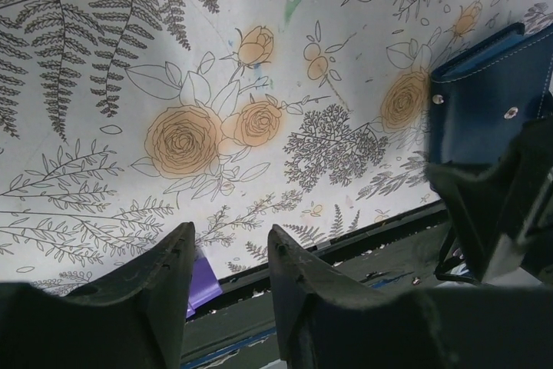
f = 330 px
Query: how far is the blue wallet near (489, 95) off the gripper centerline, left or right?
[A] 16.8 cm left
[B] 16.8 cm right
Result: B
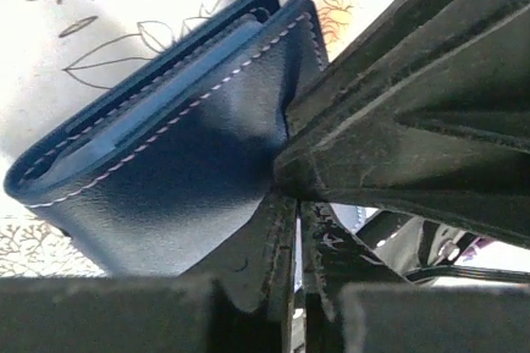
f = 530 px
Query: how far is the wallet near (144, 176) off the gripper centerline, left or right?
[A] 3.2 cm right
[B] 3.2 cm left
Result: B
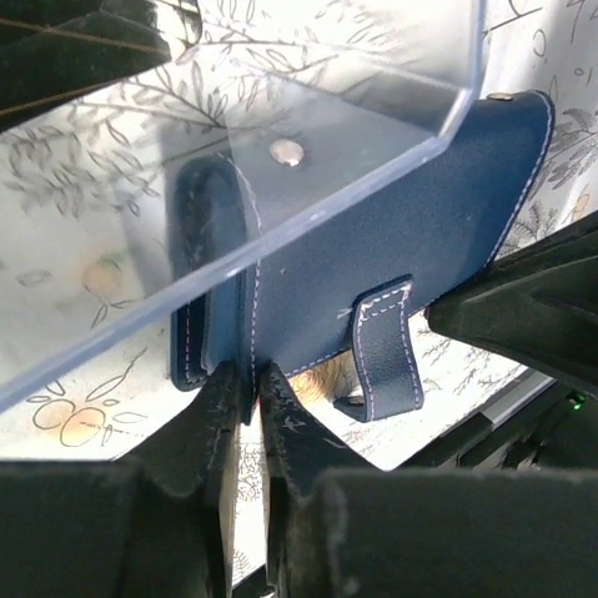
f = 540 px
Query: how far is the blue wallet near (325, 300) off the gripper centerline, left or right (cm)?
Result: 2.0 cm right
